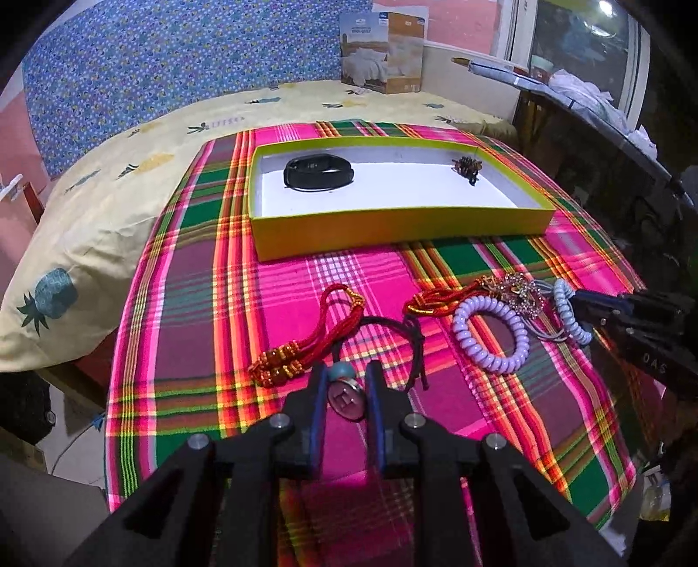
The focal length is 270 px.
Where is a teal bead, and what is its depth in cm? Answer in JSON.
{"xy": [340, 369], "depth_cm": 11.3}
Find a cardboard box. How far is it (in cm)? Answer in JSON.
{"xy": [405, 192], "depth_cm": 23.7}
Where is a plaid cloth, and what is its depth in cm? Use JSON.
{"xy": [204, 308], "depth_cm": 14.5}
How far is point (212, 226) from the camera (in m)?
0.19
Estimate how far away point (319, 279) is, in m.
0.16
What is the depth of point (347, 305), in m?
0.15
